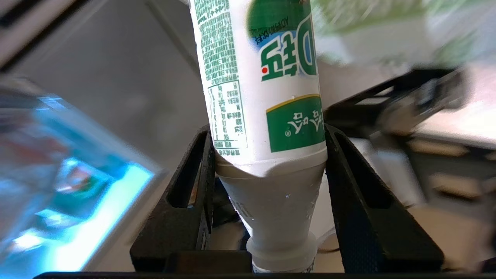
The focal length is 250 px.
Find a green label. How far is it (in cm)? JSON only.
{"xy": [295, 119], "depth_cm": 10.4}
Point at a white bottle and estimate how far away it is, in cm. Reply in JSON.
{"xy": [254, 33], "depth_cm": 9.8}
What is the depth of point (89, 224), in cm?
99.1
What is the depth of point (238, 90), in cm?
10.4
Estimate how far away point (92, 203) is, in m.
0.984
